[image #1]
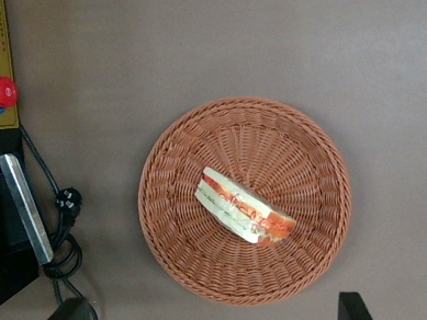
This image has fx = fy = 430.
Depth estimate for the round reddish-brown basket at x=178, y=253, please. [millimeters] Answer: 627 millimeters
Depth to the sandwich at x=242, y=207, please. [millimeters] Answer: 547 millimeters
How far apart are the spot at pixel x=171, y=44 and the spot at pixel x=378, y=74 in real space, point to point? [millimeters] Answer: 301 millimeters
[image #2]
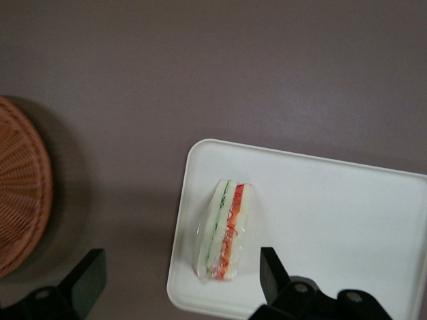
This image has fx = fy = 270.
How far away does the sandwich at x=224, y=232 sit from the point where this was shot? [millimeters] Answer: 348 millimeters
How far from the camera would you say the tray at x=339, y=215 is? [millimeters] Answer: 397 millimeters
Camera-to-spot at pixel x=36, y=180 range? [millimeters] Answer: 406 millimeters
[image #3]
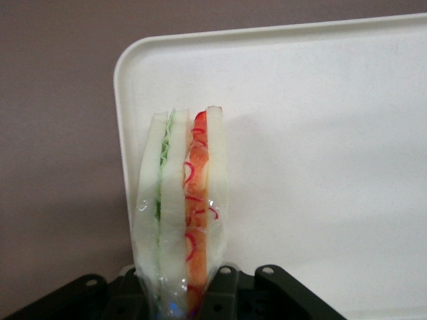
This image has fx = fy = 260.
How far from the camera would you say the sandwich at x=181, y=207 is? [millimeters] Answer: 124 millimeters
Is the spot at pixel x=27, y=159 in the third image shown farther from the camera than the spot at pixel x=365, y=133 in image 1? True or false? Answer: False
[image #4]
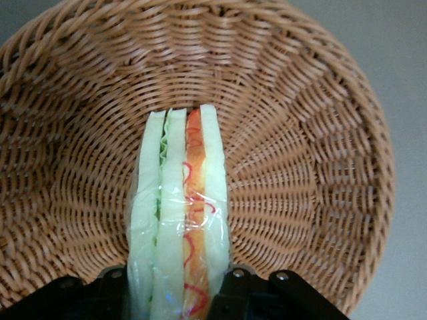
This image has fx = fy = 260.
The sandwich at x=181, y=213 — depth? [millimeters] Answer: 133 millimeters
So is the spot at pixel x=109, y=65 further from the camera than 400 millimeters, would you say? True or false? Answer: False
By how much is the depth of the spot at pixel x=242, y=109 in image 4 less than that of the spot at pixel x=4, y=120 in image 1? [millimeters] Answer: 417 millimeters
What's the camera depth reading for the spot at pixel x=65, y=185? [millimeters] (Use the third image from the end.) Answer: 418 millimeters
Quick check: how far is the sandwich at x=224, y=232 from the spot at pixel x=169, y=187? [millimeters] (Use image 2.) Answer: 117 millimeters
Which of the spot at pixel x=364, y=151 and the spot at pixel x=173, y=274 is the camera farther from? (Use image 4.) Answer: The spot at pixel x=364, y=151
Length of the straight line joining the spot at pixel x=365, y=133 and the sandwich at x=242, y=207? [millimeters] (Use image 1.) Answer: 218 millimeters
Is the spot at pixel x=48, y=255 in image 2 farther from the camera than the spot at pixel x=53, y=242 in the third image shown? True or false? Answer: True
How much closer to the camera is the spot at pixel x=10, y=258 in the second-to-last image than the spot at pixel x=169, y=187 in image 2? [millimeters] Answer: 181 millimeters
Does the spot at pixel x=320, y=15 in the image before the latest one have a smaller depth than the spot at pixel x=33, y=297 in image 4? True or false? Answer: False
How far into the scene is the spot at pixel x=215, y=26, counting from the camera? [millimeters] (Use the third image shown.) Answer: 214 millimeters
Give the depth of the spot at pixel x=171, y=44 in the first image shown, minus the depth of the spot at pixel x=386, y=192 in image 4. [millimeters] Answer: 438 millimeters
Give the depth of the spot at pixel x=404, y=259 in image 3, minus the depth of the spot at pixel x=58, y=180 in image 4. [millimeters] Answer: 33 millimeters
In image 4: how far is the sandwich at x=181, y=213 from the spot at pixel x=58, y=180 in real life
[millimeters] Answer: 119 millimeters
